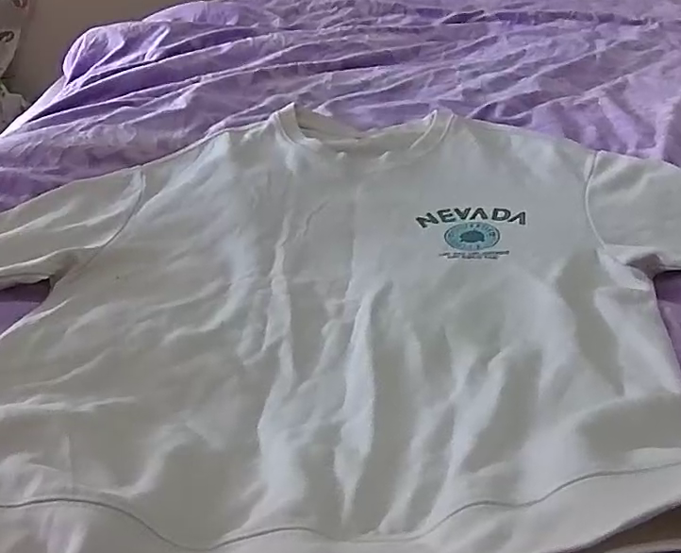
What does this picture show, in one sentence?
A cream sweatshirt with a NEVADA print on the chest is laid out on rumpled purple bedding.
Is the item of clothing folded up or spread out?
It is spread out flat, with some wrinkles in the fabric.
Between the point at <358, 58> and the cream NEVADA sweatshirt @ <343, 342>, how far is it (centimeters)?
60.7cm
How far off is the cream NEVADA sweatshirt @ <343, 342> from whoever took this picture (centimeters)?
47.8cm
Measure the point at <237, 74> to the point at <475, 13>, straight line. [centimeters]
49.3cm
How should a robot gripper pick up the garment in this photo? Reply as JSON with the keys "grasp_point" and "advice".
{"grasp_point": "a pinch of fabric at a shoulder seam", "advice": "Pinch the soft fabric firmly and lift slowly, taking care not to grab the bedding underneath."}
